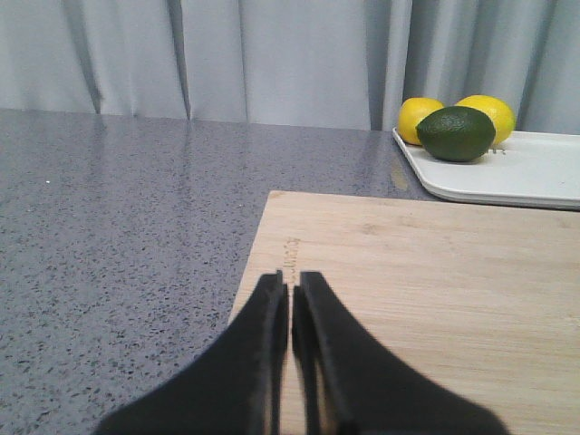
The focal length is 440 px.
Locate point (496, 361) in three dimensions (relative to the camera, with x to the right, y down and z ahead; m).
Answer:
(0.094, 0.075, 0.205)

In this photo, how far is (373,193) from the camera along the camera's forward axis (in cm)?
43.4

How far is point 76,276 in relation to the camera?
0.28m

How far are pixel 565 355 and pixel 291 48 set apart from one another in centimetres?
52.9

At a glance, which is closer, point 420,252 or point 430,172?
point 420,252

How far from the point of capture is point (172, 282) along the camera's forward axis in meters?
0.28

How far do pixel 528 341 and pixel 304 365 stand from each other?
167mm

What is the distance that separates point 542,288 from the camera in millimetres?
262

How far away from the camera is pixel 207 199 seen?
401mm

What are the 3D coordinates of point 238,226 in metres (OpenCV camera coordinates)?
(-0.041, 0.023, 0.354)

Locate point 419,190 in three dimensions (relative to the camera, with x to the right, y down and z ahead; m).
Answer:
(0.129, -0.007, 0.448)

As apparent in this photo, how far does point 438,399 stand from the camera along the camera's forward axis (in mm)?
64

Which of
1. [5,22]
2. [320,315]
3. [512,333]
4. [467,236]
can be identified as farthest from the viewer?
[5,22]

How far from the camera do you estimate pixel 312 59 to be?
642 mm

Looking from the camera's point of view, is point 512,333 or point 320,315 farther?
point 512,333

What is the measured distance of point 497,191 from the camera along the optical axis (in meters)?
0.45

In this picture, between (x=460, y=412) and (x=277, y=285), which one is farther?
(x=277, y=285)

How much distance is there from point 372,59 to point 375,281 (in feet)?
1.53

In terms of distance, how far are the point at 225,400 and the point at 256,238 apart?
23.9 cm

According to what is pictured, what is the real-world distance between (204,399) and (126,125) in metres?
0.62

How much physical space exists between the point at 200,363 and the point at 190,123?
618mm

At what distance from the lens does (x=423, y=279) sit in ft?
0.87

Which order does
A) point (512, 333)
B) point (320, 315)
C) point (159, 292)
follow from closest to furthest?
point (320, 315), point (512, 333), point (159, 292)
